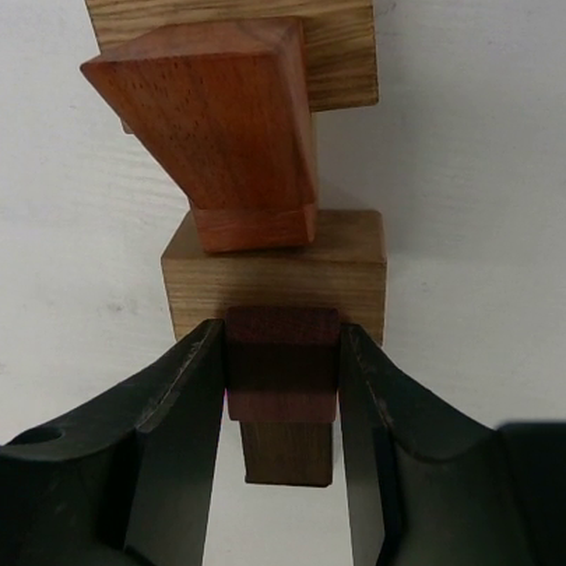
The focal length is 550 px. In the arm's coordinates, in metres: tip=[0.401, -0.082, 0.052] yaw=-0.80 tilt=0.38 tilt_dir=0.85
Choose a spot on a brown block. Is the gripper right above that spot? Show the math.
Brown block: at (338, 273)
Spot straight below the gripper: (283, 333)
Offset right in the picture ~ 0.014 m
Offset up in the picture ~ 0.019 m
Picture right, in the arm's axes = (cos(yaw), sin(yaw)) = (cos(-0.80), sin(-0.80)) = (0.697, -0.717)
Picture up, in the arm's axes = (-sin(yaw), cos(yaw)) = (0.717, 0.697)
Move = offset right * picture right + offset up * picture up = 0.014 * (0.697, -0.717) + 0.019 * (0.717, 0.697) = (0.023, 0.003) m
New position = tip + move = (0.401, -0.082) + (0.023, 0.003) = (0.424, -0.079) m
Length of the move = sqrt(0.023**2 + 0.003**2) = 0.023 m
Lined up (within 0.02 m)? 0.023 >= 0.02, so no
